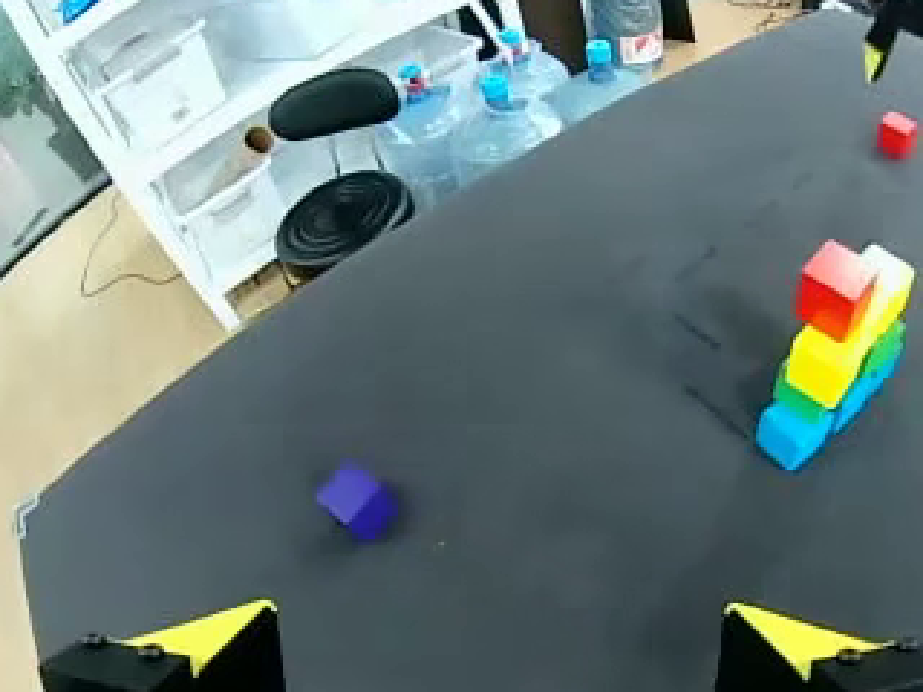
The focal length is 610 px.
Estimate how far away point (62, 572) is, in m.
0.375
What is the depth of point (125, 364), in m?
1.645
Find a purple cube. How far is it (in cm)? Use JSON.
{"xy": [353, 503], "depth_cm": 33.1}
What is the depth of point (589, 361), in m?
0.388
